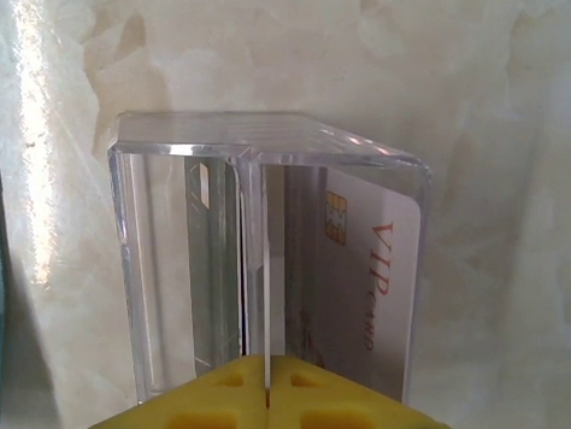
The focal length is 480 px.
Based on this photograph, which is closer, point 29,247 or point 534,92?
point 534,92

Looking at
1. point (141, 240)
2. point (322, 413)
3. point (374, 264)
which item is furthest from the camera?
point (141, 240)

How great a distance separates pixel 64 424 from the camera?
0.611ft

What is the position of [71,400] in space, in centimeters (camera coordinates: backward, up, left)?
(-18.3, -7.3, 8.4)

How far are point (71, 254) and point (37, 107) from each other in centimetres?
5.1

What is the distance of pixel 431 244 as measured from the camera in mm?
157

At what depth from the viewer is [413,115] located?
0.473 ft

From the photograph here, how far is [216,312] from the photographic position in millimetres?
165

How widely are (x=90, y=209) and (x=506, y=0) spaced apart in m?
0.14

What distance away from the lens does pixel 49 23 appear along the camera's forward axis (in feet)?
0.46

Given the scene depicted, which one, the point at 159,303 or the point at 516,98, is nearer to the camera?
the point at 516,98

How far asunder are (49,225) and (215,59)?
8.1 cm

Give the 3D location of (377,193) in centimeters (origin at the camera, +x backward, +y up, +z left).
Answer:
(-9.2, 0.4, -1.8)

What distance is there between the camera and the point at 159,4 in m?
0.14

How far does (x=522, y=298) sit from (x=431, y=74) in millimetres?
81

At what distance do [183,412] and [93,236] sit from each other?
10.6 cm

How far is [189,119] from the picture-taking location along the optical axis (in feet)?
0.47

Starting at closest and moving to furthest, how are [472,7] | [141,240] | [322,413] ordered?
[322,413], [472,7], [141,240]

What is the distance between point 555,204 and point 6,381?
208 mm

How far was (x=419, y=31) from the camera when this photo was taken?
0.14 meters

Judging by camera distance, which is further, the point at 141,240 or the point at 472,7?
the point at 141,240

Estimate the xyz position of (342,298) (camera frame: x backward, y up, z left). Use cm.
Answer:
(-10.6, -1.9, -1.3)

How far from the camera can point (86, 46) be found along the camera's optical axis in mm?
141
